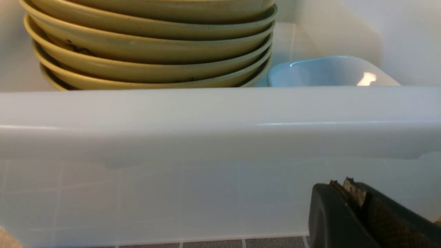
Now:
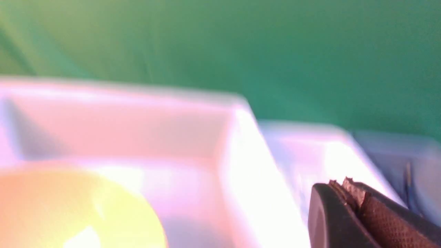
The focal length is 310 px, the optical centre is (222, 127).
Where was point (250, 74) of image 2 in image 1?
out of view
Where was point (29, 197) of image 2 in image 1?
out of view
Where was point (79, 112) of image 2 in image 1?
out of view
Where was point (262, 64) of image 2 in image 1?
out of view
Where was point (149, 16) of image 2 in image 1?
out of view
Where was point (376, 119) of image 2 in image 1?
out of view
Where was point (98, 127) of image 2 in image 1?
out of view
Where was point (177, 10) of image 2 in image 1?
out of view
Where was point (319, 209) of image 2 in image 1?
on the gripper
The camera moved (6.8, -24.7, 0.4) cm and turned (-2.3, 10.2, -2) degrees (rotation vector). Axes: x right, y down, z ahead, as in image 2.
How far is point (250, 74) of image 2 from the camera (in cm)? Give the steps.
Match in image 1: out of view, so can't triangulate
Depth: about 52.4 cm
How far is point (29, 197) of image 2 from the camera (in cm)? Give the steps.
Match in image 1: out of view, so can't triangulate
Depth: about 31.0 cm
